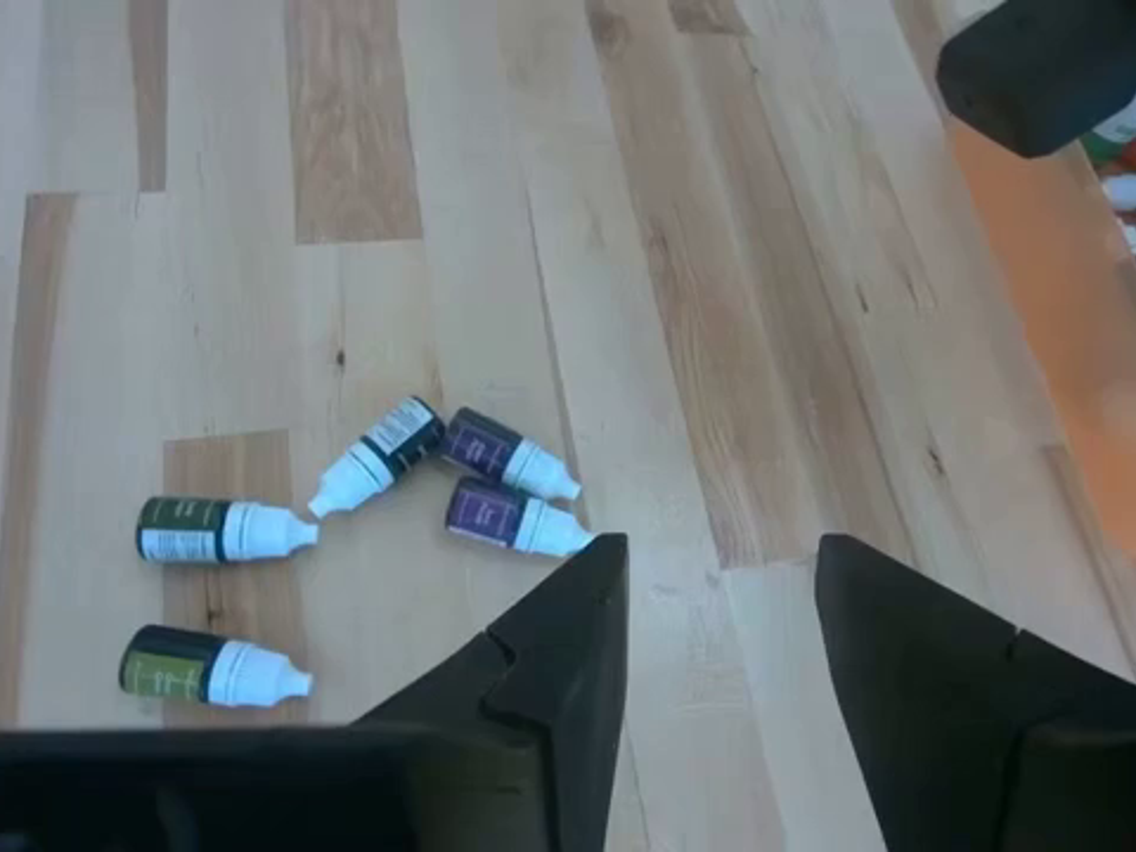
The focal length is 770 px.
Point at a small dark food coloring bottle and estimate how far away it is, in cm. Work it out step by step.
Location: (183, 663)
Endpoints: (211, 703), (221, 638)
Span in the image = √((221 − 211)² + (703 − 638)²) = 66 px
Real span ≈ 1.8 cm
Depth = focal length × real span / span in the image = 770 × 1.8 / 66 = 21.0 cm
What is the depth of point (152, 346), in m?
0.259
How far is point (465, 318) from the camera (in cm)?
29.0
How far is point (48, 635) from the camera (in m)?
0.221
